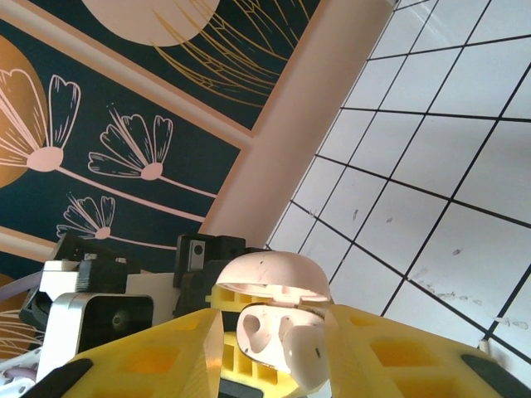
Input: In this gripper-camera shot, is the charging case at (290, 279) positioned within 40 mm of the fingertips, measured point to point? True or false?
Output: true
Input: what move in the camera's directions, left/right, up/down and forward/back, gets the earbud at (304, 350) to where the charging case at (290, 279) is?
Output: left: 3 mm, then up: 18 mm, then forward: 10 mm
